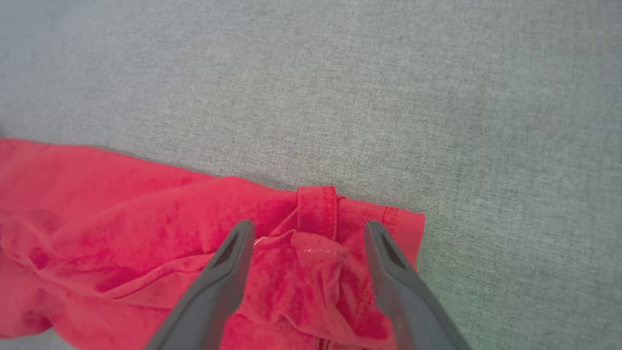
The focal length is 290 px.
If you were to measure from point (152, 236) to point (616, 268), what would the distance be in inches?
8.70

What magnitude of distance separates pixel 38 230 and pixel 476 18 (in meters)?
0.29

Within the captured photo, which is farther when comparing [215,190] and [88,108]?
[88,108]

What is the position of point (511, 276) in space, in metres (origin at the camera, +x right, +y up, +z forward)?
(0.088, -0.045, 0.124)

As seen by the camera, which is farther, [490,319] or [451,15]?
[451,15]

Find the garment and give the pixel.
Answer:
(110, 226)

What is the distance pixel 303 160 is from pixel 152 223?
0.09m

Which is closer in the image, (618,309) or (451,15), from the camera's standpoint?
(618,309)

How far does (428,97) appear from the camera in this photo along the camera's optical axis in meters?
0.16

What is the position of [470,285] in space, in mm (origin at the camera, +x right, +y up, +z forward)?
(72, -49, 127)

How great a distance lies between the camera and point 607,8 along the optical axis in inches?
6.03

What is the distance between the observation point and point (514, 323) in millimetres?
119

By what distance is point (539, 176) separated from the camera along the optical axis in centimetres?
13.3

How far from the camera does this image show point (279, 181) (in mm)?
161

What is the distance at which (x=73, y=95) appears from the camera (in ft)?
0.76

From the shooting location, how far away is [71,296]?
0.16 metres

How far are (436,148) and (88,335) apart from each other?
0.733 ft

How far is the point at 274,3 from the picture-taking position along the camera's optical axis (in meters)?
0.21
